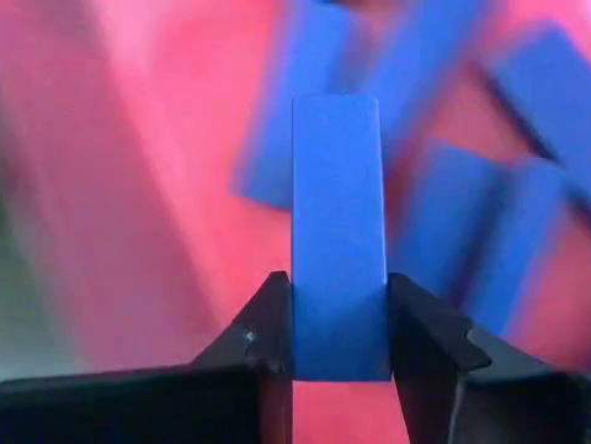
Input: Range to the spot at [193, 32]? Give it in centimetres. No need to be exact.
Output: 18 cm
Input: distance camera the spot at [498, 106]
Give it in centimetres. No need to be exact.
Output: 14 cm
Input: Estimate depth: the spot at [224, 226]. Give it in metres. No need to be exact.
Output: 0.18 m
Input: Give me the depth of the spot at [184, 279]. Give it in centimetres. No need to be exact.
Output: 16 cm
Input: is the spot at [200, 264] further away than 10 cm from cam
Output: Yes
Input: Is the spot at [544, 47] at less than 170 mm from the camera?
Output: Yes
